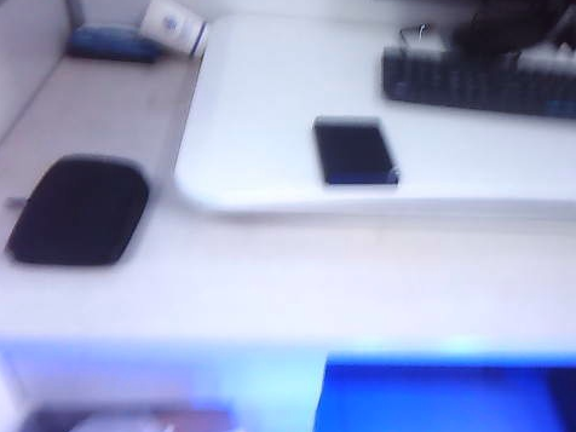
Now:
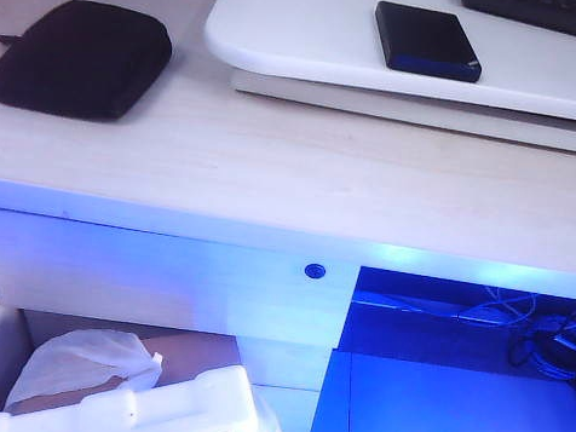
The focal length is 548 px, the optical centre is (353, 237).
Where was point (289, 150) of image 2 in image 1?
[255, 264]
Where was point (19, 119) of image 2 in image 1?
[38, 277]
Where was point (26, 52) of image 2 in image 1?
[34, 218]
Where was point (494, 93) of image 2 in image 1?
[413, 194]
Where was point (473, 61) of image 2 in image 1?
[394, 166]
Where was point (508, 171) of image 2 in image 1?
[435, 249]
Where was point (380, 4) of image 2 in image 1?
[315, 123]
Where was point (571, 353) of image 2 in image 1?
hidden
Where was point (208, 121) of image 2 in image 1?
[187, 249]
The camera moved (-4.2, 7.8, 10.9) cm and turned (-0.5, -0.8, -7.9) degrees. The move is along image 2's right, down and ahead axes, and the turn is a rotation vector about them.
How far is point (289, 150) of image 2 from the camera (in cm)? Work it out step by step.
Match in image 1: (255, 264)
Lens distortion: small
Without the rotation = (255, 264) rotated by (0.5, 0.8, 7.9) degrees = (260, 246)
Disparity in y = 246 - 150 = 96 px
Pixels from centre = 246 - 237 = 9 px
Depth = (focal length * move down - pixels from centre * move ahead) / disparity = (548 * 7.8 - 9 * 10.9) / 96 = (4274.4 - 98.1) / 96 = 4176.3 / 96 = 43.5 cm
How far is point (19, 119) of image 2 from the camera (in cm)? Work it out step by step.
Match in image 1: (38, 277)
Lens distortion: small
Without the rotation = (38, 277) rotated by (0.5, 0.8, 7.9) degrees = (46, 229)
Disparity in y = 229 - 119 = 110 px
Pixels from centre = 229 - 237 = -8 px
Depth = (focal length * move down - pixels from centre * move ahead) / disparity = (548 * 7.8 - (-8) * 10.9) / 110 = (4274.4 - (-87.2)) / 110 = 4361.6 / 110 = 39.7 cm
